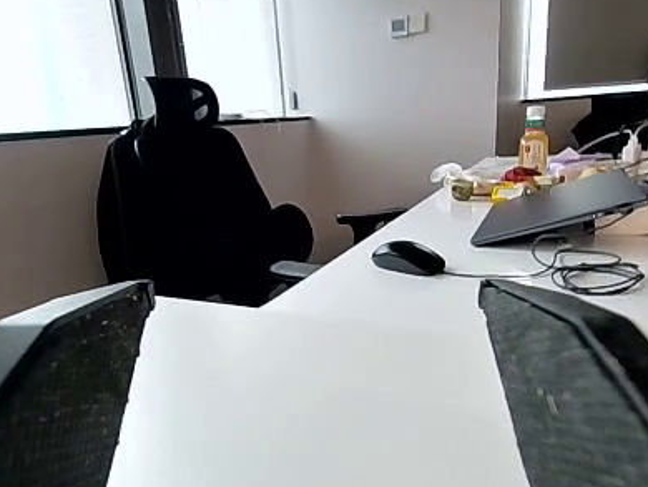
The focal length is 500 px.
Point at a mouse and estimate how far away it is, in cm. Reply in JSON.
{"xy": [406, 256], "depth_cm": 66.0}
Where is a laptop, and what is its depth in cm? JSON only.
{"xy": [612, 201], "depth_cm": 70.0}
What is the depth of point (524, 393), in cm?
8.2
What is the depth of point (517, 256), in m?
0.697
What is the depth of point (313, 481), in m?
0.298
